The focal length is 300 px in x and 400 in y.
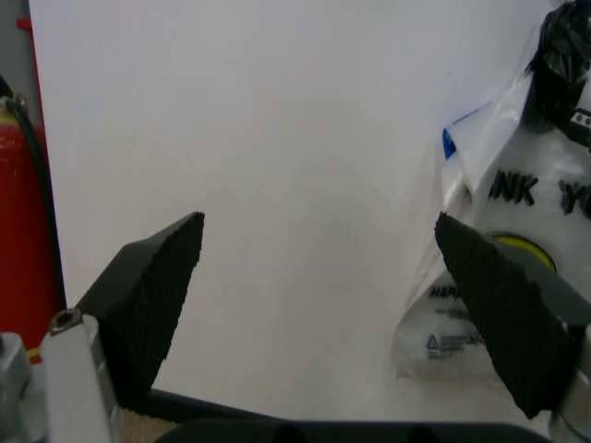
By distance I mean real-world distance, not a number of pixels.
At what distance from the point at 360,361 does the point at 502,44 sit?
0.421 m

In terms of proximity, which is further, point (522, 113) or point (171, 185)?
point (171, 185)

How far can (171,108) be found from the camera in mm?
479

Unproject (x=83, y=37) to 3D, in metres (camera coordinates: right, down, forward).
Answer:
(-0.337, -0.223, 0.472)

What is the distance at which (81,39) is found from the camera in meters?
0.473

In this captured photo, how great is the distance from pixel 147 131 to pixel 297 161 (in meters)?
0.253

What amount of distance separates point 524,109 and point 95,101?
649mm

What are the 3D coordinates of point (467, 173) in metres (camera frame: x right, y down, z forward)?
(0.215, -0.046, 0.372)

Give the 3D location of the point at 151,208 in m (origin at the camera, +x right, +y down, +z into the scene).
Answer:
(-0.249, -0.020, 0.520)

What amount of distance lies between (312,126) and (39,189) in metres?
0.506

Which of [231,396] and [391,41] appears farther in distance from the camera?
[231,396]

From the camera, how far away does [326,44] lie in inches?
17.04

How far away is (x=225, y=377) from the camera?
57.5cm

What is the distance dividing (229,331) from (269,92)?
325 mm

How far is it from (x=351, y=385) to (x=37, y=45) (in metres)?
0.686

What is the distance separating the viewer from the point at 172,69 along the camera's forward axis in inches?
18.36

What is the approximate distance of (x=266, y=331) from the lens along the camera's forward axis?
542mm

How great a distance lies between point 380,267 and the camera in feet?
1.610

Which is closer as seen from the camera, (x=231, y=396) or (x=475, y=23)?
(x=475, y=23)

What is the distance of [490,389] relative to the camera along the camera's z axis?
50.5 centimetres

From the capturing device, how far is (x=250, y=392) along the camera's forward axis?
574 millimetres
